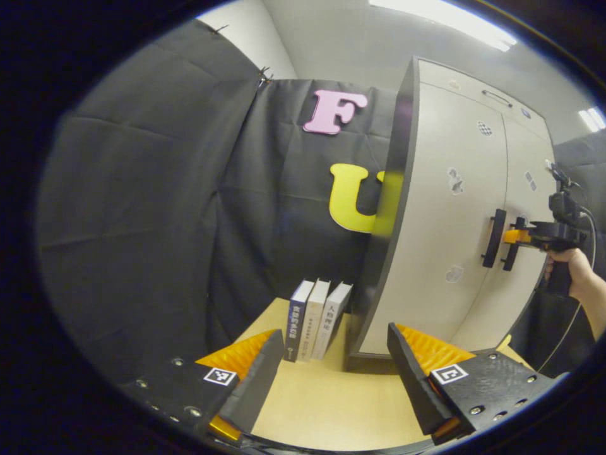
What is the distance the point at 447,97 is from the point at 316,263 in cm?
89.4

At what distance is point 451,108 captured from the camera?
12.21 inches

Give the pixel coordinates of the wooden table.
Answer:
(334, 404)

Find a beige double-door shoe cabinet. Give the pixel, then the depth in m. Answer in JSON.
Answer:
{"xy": [435, 208], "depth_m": 0.358}

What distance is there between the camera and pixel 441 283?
0.37 m

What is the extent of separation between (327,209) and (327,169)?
0.22 metres

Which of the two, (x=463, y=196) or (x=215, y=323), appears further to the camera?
(x=215, y=323)

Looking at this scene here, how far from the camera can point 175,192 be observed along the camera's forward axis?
66.1 cm

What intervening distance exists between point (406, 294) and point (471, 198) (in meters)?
0.30

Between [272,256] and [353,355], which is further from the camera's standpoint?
[272,256]

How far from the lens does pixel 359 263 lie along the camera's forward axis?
886 millimetres

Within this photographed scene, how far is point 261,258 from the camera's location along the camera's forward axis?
37.53 inches

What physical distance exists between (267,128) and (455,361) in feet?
3.63

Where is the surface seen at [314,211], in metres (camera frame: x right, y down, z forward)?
(0.052, -0.083, 0.909)

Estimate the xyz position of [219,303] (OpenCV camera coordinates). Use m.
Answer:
(-0.478, 0.465, 0.978)

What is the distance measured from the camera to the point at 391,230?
0.40m

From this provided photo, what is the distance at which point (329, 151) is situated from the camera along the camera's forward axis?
2.924 feet

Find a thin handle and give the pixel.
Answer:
(494,95)

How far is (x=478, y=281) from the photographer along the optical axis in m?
0.34

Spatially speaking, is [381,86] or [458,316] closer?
[458,316]
